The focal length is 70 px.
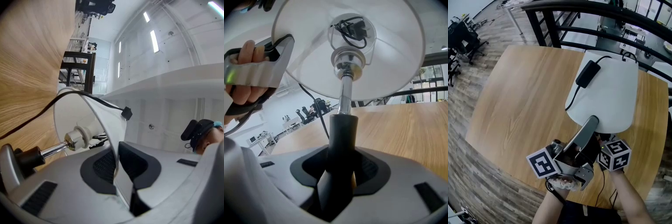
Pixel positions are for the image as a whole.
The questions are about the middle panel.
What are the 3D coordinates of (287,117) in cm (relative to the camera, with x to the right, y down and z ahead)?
(-295.2, 33.4, 359.6)

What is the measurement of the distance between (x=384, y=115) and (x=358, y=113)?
21.7cm

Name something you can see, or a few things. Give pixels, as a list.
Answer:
- chrome rod (344,93)
- socket (347,57)
- shade (385,52)

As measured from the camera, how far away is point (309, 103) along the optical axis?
4904 millimetres

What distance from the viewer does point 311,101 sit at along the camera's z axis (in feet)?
16.23

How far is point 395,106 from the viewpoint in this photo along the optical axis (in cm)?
33.0

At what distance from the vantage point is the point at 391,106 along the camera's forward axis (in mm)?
357

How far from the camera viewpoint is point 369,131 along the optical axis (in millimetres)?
252

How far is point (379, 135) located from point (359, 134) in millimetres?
84

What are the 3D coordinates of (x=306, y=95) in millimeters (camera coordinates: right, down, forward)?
(-2370, -1314, 4938)

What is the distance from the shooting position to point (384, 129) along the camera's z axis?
220 mm

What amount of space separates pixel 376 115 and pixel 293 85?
5.89m

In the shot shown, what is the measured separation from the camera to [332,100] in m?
5.06

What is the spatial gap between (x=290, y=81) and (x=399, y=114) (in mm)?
6039

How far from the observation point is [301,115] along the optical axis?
3.05m
